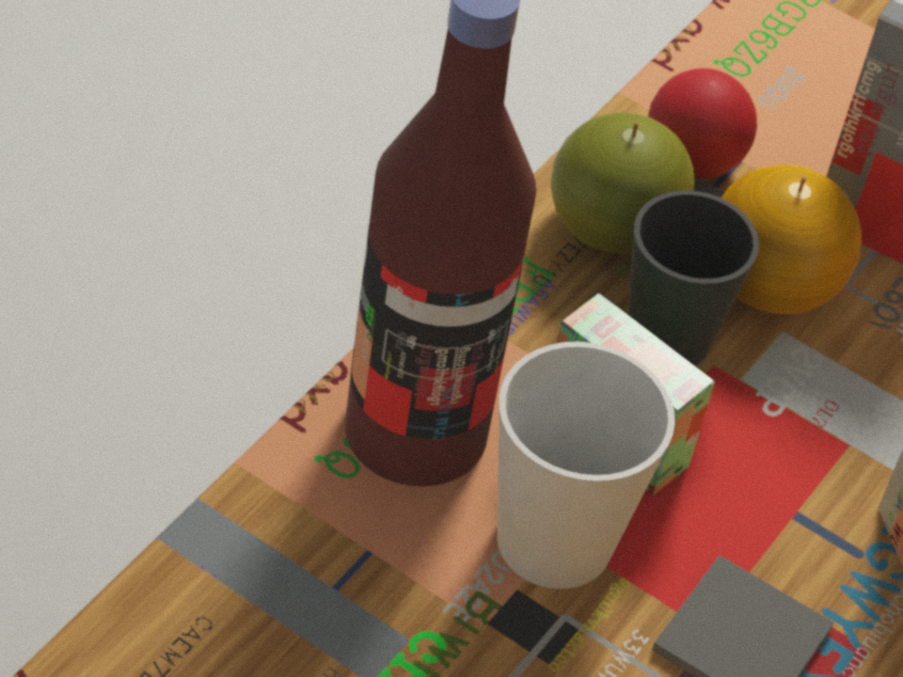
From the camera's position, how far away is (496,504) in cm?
119.6

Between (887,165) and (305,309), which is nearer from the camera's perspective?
(887,165)

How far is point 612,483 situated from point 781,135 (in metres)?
0.391

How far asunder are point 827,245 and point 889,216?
8.7 cm

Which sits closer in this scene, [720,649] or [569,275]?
[720,649]

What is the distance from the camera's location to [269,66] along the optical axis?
90.07 inches

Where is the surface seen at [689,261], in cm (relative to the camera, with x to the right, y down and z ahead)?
(13.0, -4.2, 127.0)

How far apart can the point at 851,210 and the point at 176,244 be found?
3.183 ft

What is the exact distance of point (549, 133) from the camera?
2.270 meters

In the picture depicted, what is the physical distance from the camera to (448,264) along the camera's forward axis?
1.069 metres

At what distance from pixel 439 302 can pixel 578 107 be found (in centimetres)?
123.5

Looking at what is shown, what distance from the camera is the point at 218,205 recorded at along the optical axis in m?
2.158

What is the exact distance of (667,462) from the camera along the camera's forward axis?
1.193m

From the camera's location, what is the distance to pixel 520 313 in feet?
4.211

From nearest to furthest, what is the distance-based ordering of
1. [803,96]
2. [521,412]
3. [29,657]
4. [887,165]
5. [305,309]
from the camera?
[521,412], [887,165], [803,96], [29,657], [305,309]

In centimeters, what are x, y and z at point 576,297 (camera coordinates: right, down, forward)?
(7.0, -2.3, 129.6)

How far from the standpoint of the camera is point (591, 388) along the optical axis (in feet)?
3.764
